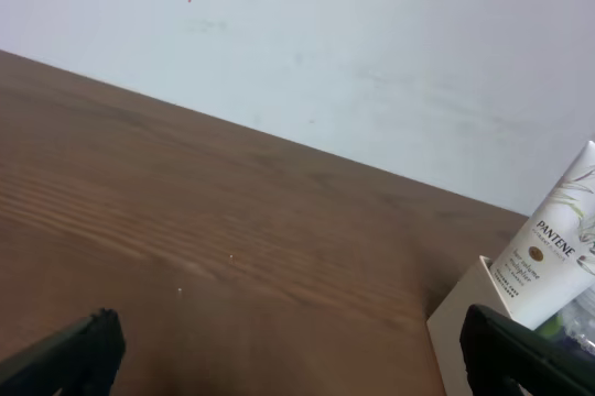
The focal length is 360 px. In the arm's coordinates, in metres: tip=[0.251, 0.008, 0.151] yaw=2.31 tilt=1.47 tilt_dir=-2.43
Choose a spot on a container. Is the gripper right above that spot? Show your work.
Container: at (451, 320)
Spot straight below the gripper: below the image
Gap right in the image ≈ 0.196 m
Gap up in the image ≈ 0.147 m
Image right, in the arm's axes = (cos(yaw), sin(yaw)) = (cos(2.31), sin(2.31)) = (-0.674, 0.739)
Image up, in the arm's axes = (-sin(yaw), cos(yaw)) = (-0.739, -0.674)
Move = gap right * image right + gap up * image up = 0.196 * (-0.674, 0.739) + 0.147 * (-0.739, -0.674) = (-0.241, 0.046) m
Goal = tip + move = (0.251, 0.008) + (-0.241, 0.046) = (0.010, 0.054) m
Distance to move = sqrt((-0.241)^2 + 0.046^2) = 0.245 m
Lined up (within 0.02 m)? 0.245 >= 0.02, so no
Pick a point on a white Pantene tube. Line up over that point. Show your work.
White Pantene tube: at (562, 238)
Spot straight below the gripper: below the image
Gap right in the image ≈ 0.207 m
Gap up in the image ≈ 0.132 m
Image right, in the arm's axes = (cos(yaw), sin(yaw)) = (cos(2.31), sin(2.31)) = (-0.674, 0.739)
Image up, in the arm's axes = (-sin(yaw), cos(yaw)) = (-0.739, -0.674)
Move = gap right * image right + gap up * image up = 0.207 * (-0.674, 0.739) + 0.132 * (-0.739, -0.674) = (-0.237, 0.064) m
Goal = tip + move = (0.251, 0.008) + (-0.237, 0.064) = (0.014, 0.072) m
Distance to move = sqrt((-0.237)^2 + 0.064^2) = 0.245 m
Lined up to begin with (within 0.02 m)? 0.245 >= 0.02, so no
